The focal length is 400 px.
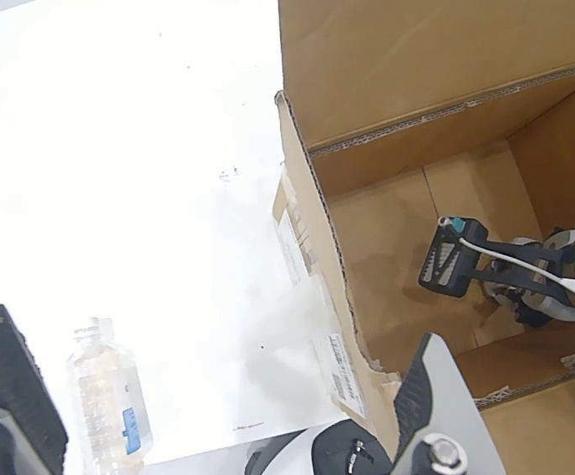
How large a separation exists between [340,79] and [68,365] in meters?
0.39

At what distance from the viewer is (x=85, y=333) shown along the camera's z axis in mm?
432

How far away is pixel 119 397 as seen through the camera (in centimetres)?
41.0

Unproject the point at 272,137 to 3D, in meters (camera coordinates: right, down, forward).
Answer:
(-0.020, -0.117, 0.511)

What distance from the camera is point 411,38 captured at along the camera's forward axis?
299mm

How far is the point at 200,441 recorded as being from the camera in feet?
1.41

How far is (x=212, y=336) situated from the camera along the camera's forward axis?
456 mm

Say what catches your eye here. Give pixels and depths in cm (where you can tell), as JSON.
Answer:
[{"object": "box", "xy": [453, 23], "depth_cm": 30.2}, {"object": "clear plastic bottle", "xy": [107, 408]}]

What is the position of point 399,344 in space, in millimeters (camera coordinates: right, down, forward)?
(131, 124, 476)

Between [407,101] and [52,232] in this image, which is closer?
[407,101]

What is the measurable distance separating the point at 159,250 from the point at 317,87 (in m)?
0.27

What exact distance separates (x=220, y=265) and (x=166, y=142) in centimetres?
16.2

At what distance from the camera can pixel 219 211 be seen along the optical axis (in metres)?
0.49

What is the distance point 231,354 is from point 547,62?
0.39m

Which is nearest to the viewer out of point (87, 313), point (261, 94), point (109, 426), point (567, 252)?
point (567, 252)

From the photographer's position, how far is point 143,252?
46.5 centimetres

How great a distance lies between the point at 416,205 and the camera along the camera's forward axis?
0.51m

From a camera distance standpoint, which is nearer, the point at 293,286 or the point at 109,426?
the point at 109,426
